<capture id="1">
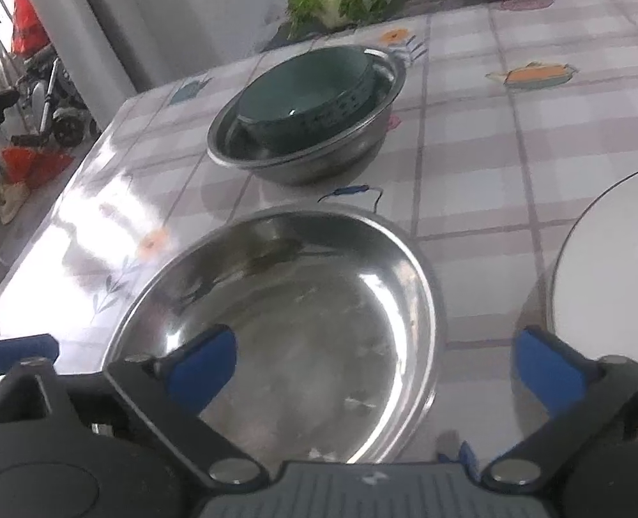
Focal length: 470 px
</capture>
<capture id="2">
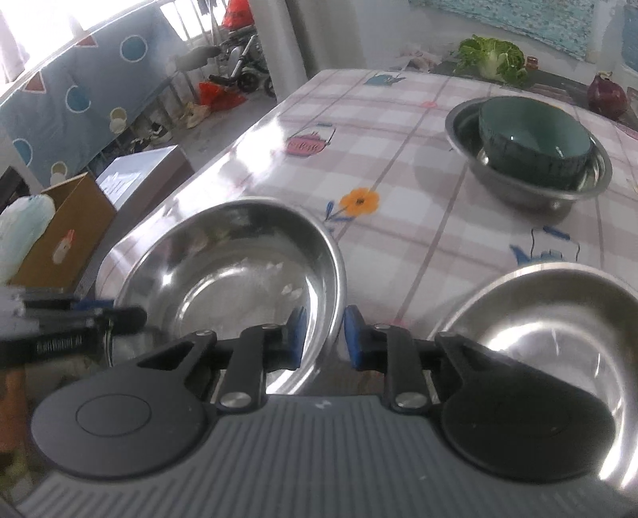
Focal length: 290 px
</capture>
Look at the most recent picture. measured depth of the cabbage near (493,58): 0.454 m
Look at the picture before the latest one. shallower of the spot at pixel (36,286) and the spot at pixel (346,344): The spot at pixel (346,344)
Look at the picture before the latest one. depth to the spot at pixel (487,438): 0.193 m
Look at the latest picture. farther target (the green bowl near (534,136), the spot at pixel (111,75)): The spot at pixel (111,75)
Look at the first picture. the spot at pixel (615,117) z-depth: 0.285 m
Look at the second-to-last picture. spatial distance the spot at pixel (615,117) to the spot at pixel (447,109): 0.136 m
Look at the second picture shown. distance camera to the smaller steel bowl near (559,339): 0.138 m
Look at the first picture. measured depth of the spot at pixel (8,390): 0.078 m
